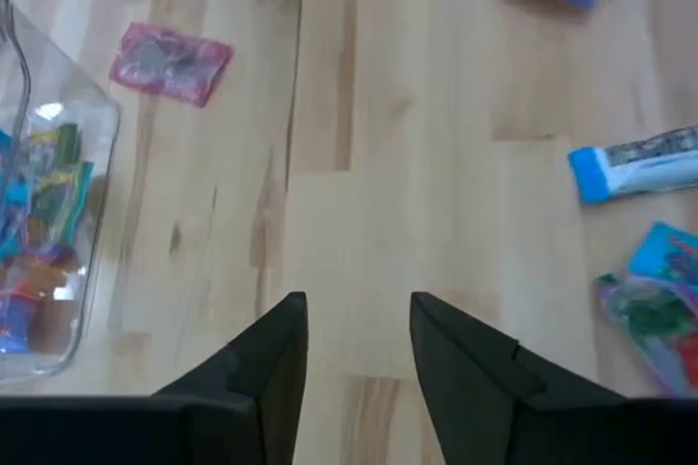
Operator: Quick check: fingertips to the pink packet, along the approach axis, how far? (in centimeters) Leave out the unit.
Robot: 27.7
Operator: The pink packet sits on which side of the fingers, left or right?
Robot: left
Operator: I want to point straight at the pink packet. In my camera view, up or down?
Robot: up
